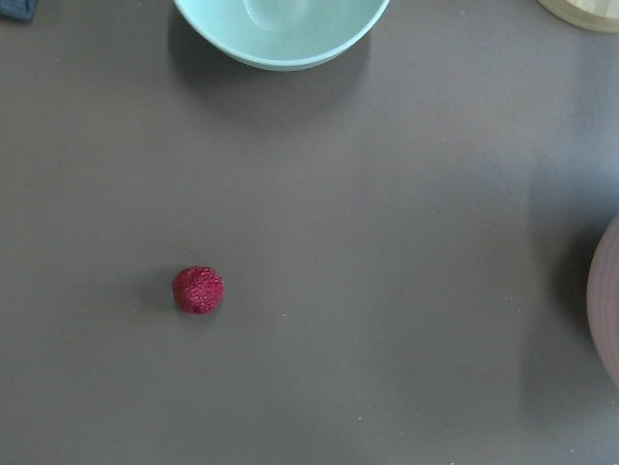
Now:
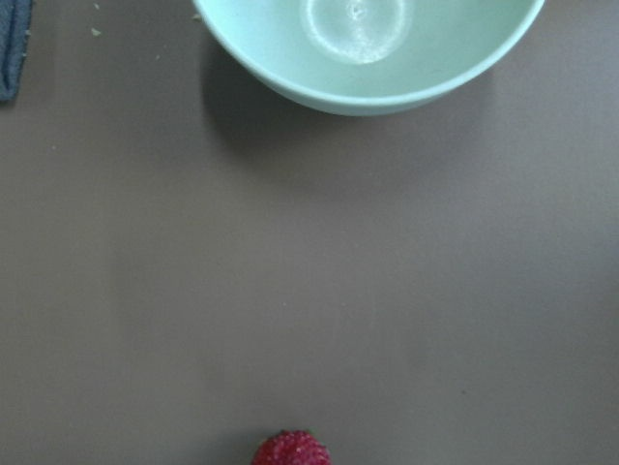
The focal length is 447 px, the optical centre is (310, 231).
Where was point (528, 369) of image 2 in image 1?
[357, 250]
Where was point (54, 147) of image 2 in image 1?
[58, 59]
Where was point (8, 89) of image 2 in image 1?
[28, 11]
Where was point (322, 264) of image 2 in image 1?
[236, 167]
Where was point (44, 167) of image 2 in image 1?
[49, 72]
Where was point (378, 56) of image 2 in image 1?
[290, 32]
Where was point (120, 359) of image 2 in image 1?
[93, 211]
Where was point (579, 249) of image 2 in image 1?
[402, 180]
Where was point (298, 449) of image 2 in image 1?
[202, 273]
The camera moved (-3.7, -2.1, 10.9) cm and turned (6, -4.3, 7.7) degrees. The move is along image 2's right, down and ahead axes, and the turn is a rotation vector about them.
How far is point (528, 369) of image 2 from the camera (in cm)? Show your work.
Same point in image 1: (357, 250)
Lens distortion: small
Corrected for the turn = (357, 250) rotated by (-6, 4.3, -7.7) degrees = (397, 289)
Disparity in x = 397 - 528 = -131 px
Pixels from centre = 397 - 310 = 87 px
Depth = (focal length * move right - pixels from centre * move ahead) / disparity = (447 * (-3.7) - 87 * 10.9) / (-131) = (-1653.9 - 948.3) / (-131) = -2602.2 / (-131) = 19.9 cm
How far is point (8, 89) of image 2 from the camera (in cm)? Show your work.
Same point in image 1: (28, 11)
Lens distortion: small
Corrected for the turn = (28, 11) rotated by (-6, 4.3, -7.7) degrees = (61, 108)
Disparity in x = 61 - 8 = 53 px
Pixels from centre = 61 - 310 = -249 px
Depth = (focal length * move right - pixels from centre * move ahead) / disparity = (447 * (-3.7) - (-249) * 10.9) / 53 = (-1653.9 - (-2714.1)) / 53 = 1060.2 / 53 = 20.0 cm
